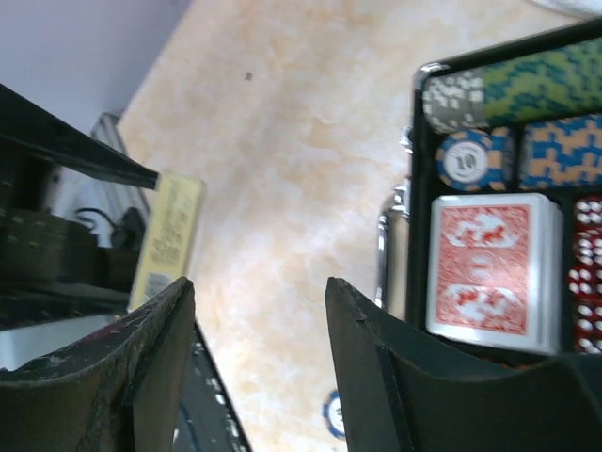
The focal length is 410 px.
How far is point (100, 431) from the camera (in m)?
0.065
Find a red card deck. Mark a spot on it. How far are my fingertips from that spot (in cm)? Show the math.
Where the fingertips would meet: at (262, 285), depth ≈ 14.9 cm
Red card deck: at (496, 254), depth ≈ 25.0 cm
Forward = object depth - fingertip depth = 25.0 - 14.9 = 10.1 cm
Right of the fingertips ≈ 14.2 cm
Down from the fingertips ≈ -0.4 cm
Straight-line distance = sqrt(forward^2 + right^2 + down^2) = sqrt(10.1^2 + 14.2^2 + (-0.4)^2) = 17.4 cm
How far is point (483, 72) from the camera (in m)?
0.254
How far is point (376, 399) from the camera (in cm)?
8.3
